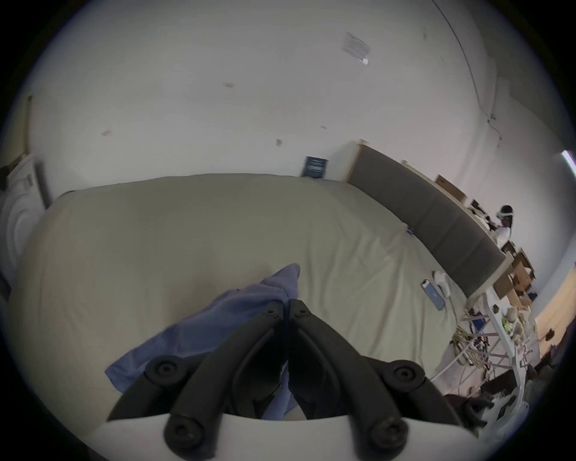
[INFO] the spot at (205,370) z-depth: 4 cm
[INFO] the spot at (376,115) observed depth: 99 cm
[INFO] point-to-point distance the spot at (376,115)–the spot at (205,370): 151 cm
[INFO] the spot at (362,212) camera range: 82 cm
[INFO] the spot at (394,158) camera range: 139 cm
